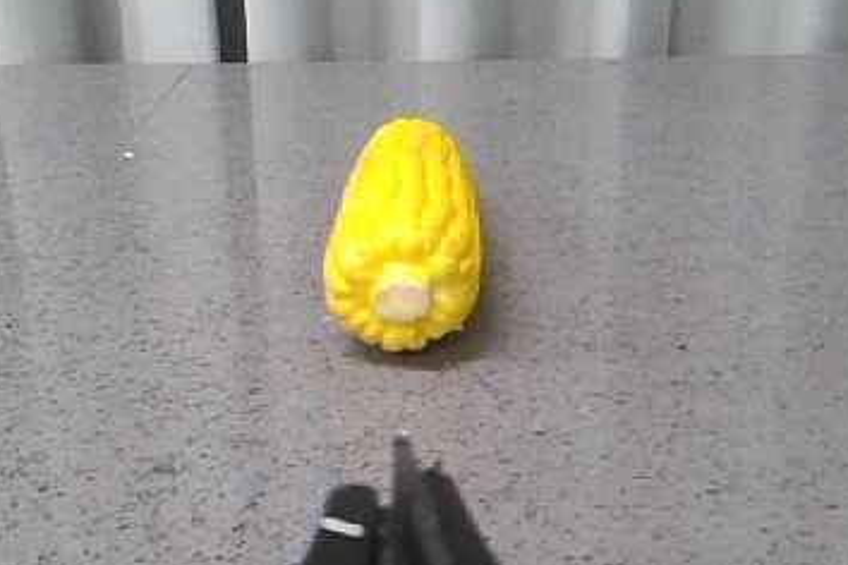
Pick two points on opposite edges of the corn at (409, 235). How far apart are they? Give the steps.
Physical span ≈ 5.0 cm
Edges: (329, 235), (485, 235)
Span in pixels = 485 − 329 = 156 px
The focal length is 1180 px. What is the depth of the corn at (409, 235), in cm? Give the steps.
Depth = focal length × physical span ÷ span in pixels = 1180 × 5.0 ÷ 156 = 37.8 cm
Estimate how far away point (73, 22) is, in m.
0.797
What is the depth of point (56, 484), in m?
0.310
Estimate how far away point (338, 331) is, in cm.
39.3
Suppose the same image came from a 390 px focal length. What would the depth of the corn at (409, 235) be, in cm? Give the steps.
Depth = focal length × physical span ÷ span in pixels = 390 × 5.0 ÷ 156 = 12.5 cm
